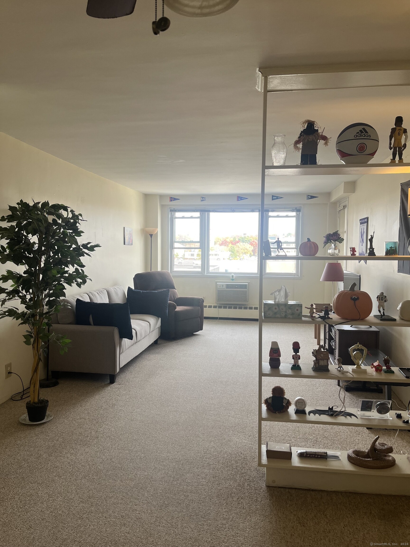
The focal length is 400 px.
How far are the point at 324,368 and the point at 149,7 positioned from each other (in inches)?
83.5

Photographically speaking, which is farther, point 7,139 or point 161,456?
point 7,139

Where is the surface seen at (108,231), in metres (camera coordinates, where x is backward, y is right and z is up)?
(-6.09, -1.48, 0.65)

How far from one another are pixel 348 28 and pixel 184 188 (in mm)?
5392

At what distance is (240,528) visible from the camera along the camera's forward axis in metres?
2.06

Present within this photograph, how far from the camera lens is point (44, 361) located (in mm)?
4355

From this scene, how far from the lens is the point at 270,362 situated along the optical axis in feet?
8.31

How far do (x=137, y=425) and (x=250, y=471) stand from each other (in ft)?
3.50

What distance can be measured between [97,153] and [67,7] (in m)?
2.78

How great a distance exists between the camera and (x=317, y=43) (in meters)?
2.03

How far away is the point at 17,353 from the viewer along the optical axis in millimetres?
3920

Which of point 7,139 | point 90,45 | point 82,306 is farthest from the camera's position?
point 82,306

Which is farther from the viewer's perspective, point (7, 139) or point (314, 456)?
point (7, 139)

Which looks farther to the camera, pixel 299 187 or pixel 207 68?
pixel 299 187

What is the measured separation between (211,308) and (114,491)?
5867mm

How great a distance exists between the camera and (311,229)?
7844 mm

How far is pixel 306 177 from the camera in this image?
5.91 m

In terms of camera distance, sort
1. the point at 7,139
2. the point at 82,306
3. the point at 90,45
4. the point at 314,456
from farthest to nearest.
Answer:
the point at 82,306 > the point at 7,139 > the point at 314,456 > the point at 90,45

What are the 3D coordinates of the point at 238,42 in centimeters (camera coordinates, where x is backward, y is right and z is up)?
(-203, 17, 118)

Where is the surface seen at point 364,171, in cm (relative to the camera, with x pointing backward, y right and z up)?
(-238, 95, 61)

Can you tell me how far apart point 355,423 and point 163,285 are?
16.2 feet

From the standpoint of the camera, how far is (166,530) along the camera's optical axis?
2.05 metres

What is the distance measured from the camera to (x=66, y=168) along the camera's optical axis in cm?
482
